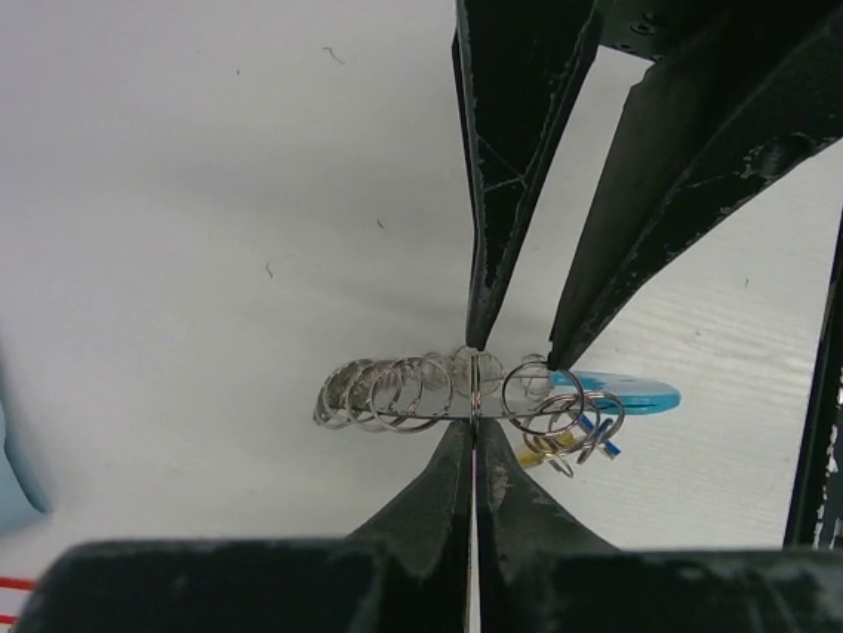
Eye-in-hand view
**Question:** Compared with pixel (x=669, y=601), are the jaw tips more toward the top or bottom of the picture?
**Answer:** The jaw tips are nearer the top of the picture than pixel (x=669, y=601).

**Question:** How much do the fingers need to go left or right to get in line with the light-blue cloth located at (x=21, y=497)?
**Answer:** Best guess: 23.4 cm left.

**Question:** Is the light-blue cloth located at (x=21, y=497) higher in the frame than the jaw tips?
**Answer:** No.

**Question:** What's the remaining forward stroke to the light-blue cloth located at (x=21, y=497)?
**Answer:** 5.2 cm forward.

